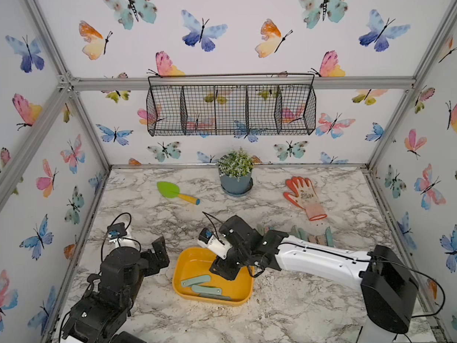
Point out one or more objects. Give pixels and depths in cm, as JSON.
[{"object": "red and pink glove", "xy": [307, 199], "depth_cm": 110.3}, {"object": "green toy garden trowel", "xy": [167, 189], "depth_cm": 115.8}, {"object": "potted green plant", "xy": [236, 166], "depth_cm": 101.4}]
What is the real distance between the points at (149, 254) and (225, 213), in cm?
48.0
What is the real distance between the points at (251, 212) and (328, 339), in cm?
49.1
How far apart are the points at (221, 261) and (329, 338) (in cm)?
39.7
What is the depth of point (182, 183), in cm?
117.5
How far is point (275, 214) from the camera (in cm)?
107.6
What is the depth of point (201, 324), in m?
0.823
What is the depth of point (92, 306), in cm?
50.2
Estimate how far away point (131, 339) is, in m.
0.677
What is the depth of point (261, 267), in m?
0.620
